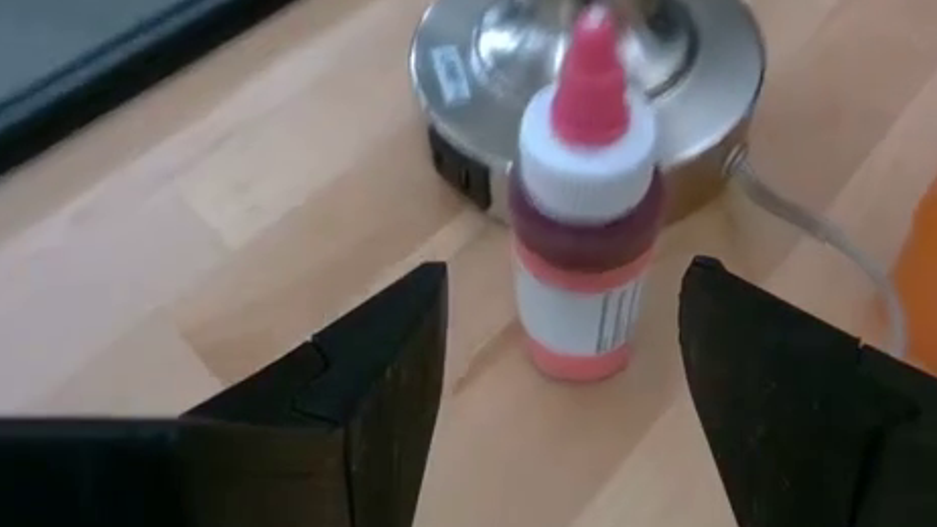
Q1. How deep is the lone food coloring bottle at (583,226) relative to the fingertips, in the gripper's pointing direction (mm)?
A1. Moving straight along its axis, the tool tip reaches the level of the lone food coloring bottle at (583,226) after 31mm.

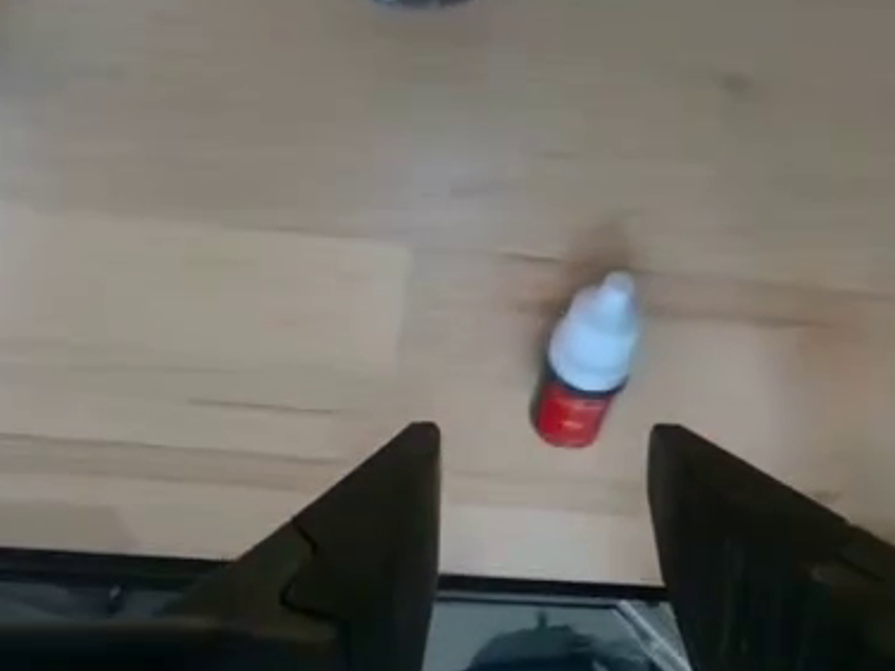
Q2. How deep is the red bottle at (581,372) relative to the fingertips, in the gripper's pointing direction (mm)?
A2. Moving straight along its axis, the tool tip reaches the level of the red bottle at (581,372) after 49mm.

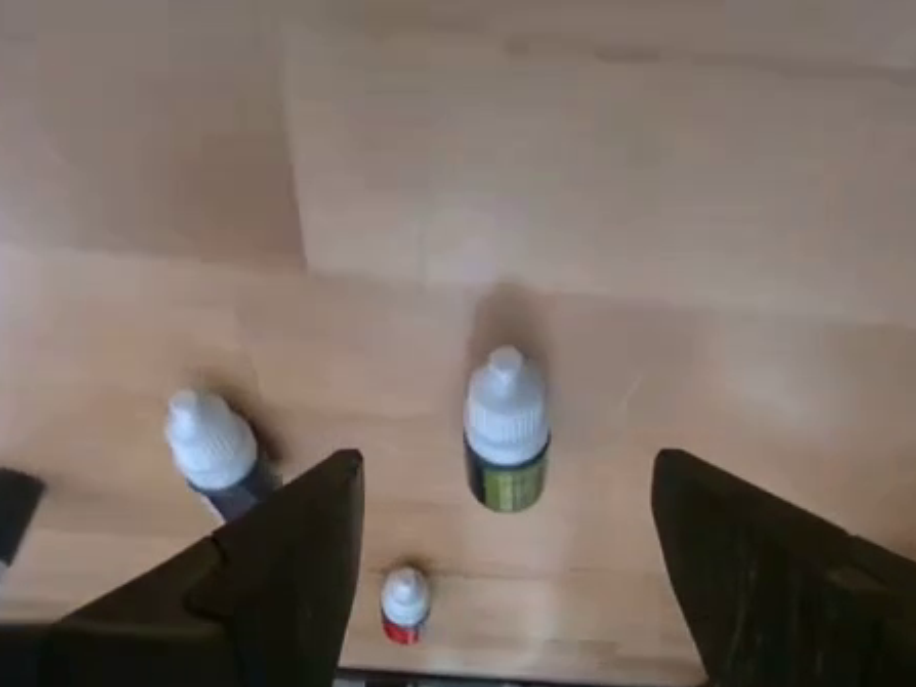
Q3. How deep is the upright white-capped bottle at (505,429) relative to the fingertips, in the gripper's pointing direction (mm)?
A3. Moving straight along its axis, the tool tip reaches the level of the upright white-capped bottle at (505,429) after 20mm.

